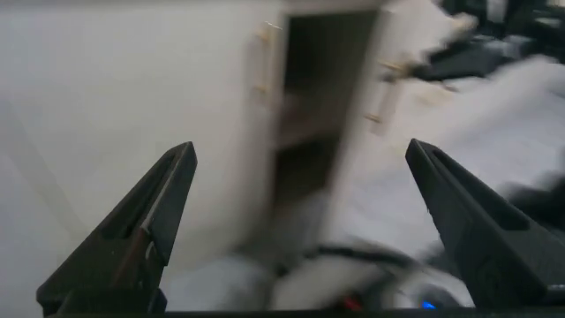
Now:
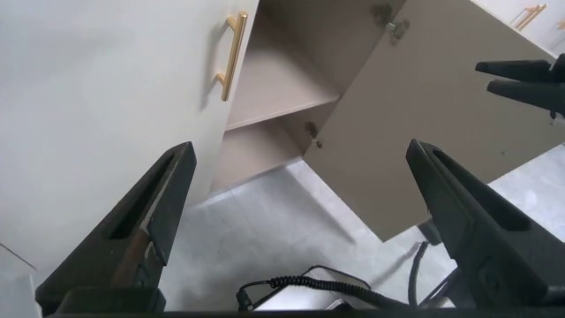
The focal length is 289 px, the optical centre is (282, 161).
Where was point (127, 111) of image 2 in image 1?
[186, 117]
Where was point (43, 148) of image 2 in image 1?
[125, 149]
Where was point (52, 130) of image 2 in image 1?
[132, 131]
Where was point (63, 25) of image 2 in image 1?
[144, 36]
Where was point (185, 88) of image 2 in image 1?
[230, 97]
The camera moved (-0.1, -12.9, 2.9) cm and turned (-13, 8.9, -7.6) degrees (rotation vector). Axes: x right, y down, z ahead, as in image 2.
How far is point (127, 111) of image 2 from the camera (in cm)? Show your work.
In image 1: (186, 117)
Lens distortion: small
With the camera's turn undone = (186, 117) rotated by (13, -8.9, 7.6) degrees = (136, 23)
Disparity in y = 23 − 111 = -88 px
Pixels from centre = 23 − 161 = -138 px
Depth = (focal length × move down − pixels from centre × move ahead) ÷ disparity = (289 × (-12.9) − (-138) × 2.9) ÷ (-88) = (-3728.1 − (-400.2)) ÷ (-88) = -3327.9 ÷ (-88) = 37.8 cm
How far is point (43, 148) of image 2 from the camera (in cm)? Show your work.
In image 1: (125, 149)
Lens distortion: small
With the camera's turn undone = (125, 149) rotated by (13, -8.9, 7.6) degrees = (60, 49)
Disparity in y = 49 − 148 = -99 px
Pixels from centre = 49 − 161 = -112 px
Depth = (focal length × move down − pixels from centre × move ahead) ÷ disparity = (289 × (-12.9) − (-112) × 2.9) ÷ (-99) = (-3728.1 − (-324.8)) ÷ (-99) = -3403.3 ÷ (-99) = 34.4 cm
